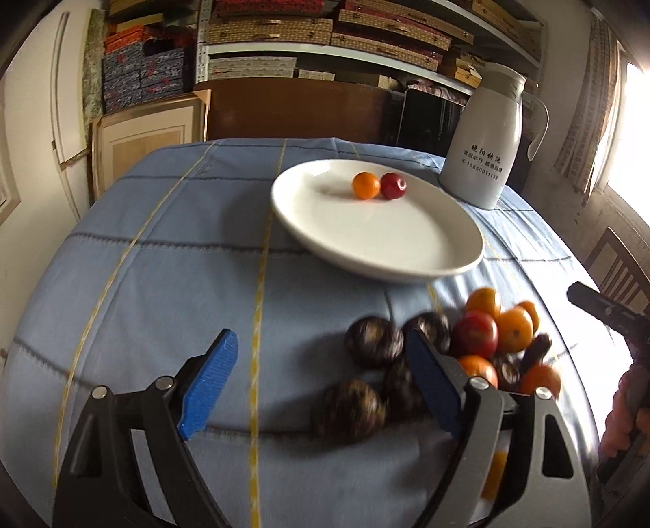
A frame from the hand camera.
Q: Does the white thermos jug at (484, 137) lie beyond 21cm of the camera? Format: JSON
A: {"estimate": true}
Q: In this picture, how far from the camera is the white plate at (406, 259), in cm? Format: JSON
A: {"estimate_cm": 24.8}
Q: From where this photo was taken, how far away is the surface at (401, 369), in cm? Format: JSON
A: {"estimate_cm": 14.0}
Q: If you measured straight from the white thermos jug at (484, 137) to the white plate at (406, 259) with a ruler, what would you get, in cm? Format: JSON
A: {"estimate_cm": 31.6}
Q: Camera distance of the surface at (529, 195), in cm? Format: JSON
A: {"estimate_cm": 110.2}
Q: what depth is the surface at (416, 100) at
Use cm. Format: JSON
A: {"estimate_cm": 88.2}
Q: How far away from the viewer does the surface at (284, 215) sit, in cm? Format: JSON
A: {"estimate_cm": 22.0}
